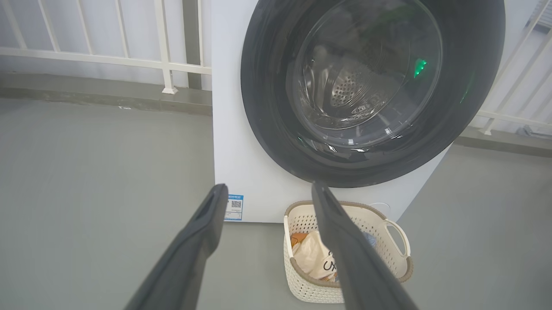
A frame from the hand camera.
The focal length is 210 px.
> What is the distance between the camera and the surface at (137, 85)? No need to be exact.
116 centimetres.
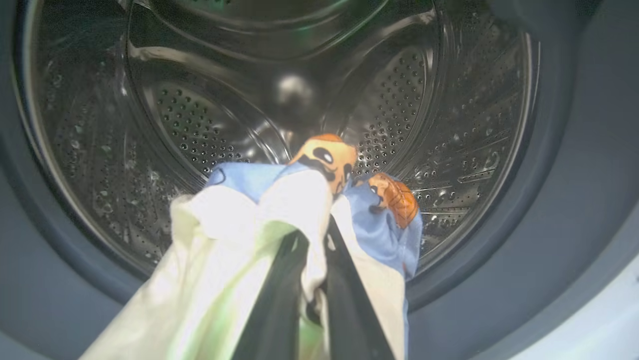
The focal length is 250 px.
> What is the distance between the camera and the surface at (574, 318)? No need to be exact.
13 centimetres.
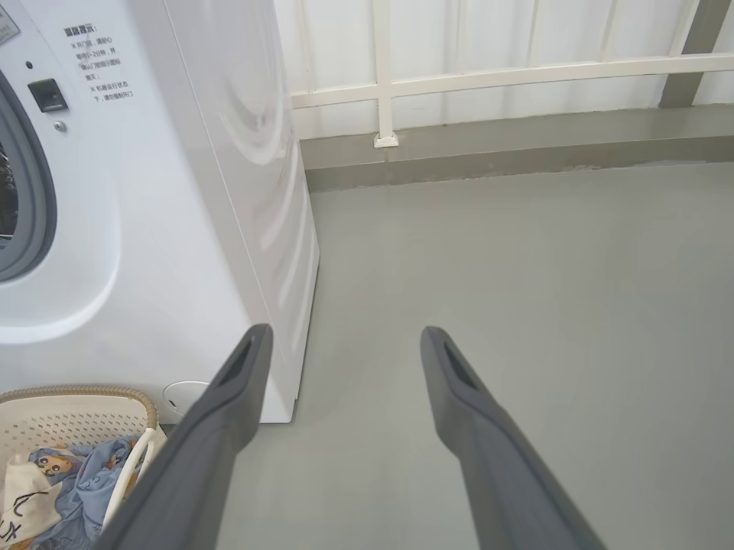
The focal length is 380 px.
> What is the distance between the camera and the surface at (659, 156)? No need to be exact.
99 centimetres.
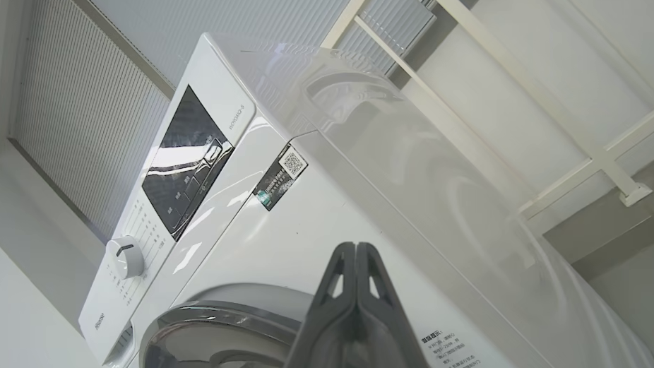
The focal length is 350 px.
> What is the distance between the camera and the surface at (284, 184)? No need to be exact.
30 centimetres.
